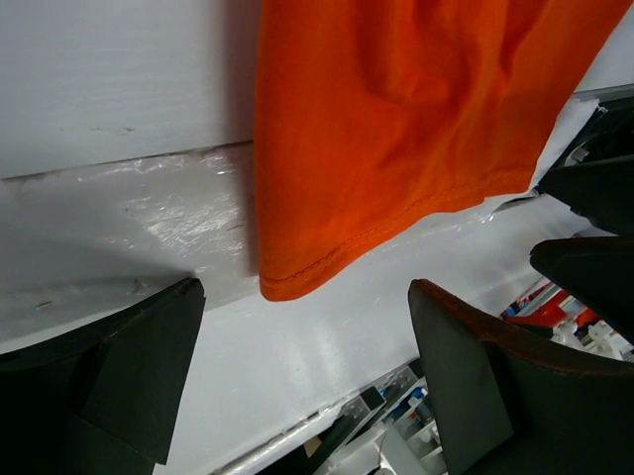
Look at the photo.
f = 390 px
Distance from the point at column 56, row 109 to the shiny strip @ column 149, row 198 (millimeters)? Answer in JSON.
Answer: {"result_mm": 34}
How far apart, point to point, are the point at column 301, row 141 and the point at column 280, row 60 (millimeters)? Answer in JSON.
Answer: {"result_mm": 26}
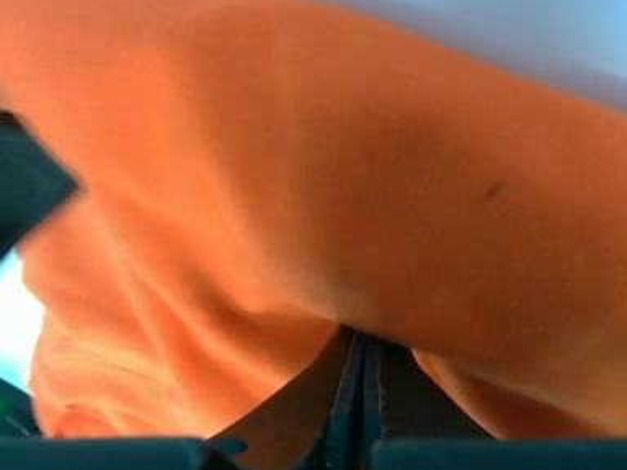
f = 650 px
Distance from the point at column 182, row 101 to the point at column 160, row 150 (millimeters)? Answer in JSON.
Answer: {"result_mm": 14}
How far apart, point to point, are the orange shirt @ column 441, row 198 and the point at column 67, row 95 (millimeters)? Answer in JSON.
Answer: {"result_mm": 82}
